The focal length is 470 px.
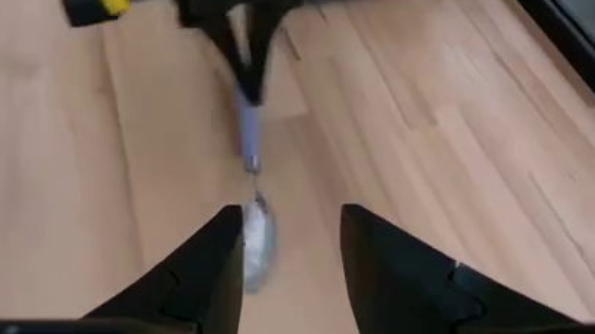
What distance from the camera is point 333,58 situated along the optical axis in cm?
38.4

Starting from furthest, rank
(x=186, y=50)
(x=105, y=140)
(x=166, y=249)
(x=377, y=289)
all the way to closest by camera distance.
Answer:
(x=186, y=50) > (x=105, y=140) > (x=166, y=249) > (x=377, y=289)

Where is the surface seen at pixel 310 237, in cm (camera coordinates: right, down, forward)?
(0.7, 4.4, 30.0)

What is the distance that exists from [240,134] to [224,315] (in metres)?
0.259

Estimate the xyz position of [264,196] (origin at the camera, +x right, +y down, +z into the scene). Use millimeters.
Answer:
(-23, 19, 309)

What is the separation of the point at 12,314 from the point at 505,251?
30.0cm

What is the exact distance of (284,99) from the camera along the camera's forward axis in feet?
1.158

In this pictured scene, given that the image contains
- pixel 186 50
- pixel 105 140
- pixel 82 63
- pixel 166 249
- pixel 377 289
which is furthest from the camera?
pixel 186 50

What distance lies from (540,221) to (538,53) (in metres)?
0.175

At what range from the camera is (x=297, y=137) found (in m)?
0.337

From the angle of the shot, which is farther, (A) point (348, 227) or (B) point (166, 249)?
(B) point (166, 249)

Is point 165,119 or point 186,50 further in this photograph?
point 186,50

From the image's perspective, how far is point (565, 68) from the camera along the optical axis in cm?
43.1

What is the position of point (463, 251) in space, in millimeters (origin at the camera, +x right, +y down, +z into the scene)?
(106, 54, 317)

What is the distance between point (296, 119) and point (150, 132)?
104 millimetres

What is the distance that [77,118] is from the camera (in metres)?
0.310

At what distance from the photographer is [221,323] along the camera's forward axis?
0.073 metres

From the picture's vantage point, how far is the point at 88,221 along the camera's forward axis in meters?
0.276

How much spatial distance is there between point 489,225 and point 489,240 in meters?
0.011

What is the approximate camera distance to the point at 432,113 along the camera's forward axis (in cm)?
37.4

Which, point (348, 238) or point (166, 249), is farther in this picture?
point (166, 249)

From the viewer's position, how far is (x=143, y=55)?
0.348 meters

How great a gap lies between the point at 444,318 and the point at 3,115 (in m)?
0.324
